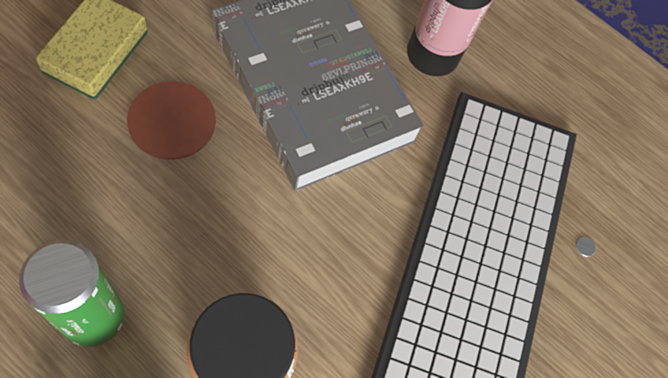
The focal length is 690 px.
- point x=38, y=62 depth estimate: 667 millimeters
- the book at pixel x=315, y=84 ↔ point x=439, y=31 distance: 133 millimeters
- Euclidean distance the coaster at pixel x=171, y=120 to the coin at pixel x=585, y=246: 430 millimeters
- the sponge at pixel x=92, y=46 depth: 676 millimeters
